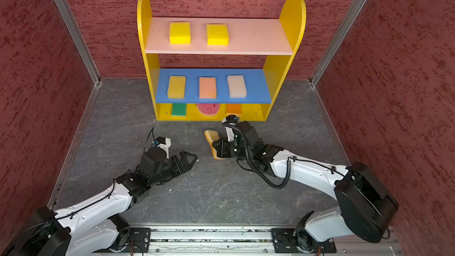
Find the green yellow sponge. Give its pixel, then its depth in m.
(178, 109), 1.071 m
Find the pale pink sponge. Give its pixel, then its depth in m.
(237, 85), 0.991 m
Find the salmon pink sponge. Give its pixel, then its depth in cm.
(207, 85), 98.3 cm
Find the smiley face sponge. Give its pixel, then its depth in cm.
(206, 109), 104.8 cm
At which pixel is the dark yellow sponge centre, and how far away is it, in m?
(176, 88), 0.980 m
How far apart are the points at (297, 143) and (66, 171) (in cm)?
99.5
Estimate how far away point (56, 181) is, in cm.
92.7
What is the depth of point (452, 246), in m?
0.599
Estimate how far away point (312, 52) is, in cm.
115.0
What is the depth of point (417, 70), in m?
0.700
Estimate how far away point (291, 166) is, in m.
0.548
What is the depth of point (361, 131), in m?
0.927
